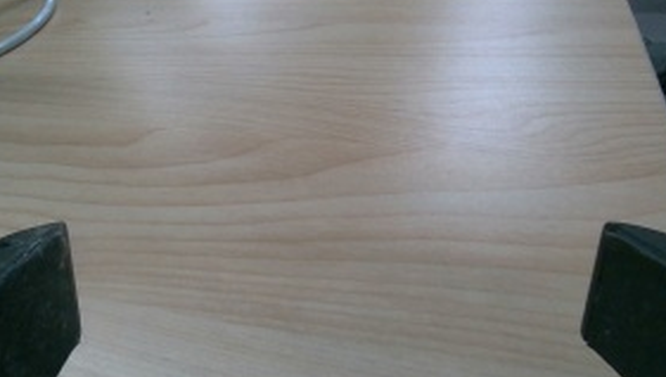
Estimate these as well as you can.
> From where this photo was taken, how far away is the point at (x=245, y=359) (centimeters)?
Along the camera's viewing axis, the point at (x=245, y=359) is 14.1 cm out.
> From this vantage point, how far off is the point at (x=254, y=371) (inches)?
The camera sees the point at (x=254, y=371) at a depth of 5.5 in.
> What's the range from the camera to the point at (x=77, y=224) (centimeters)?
Looking through the camera, the point at (x=77, y=224) is about 18.1 cm away.
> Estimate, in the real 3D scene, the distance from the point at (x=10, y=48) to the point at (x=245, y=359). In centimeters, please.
In the real scene, the point at (x=10, y=48) and the point at (x=245, y=359) are separated by 24.6 cm, point to point.
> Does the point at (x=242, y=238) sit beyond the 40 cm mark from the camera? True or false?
False
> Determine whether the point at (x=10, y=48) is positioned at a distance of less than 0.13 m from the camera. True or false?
False
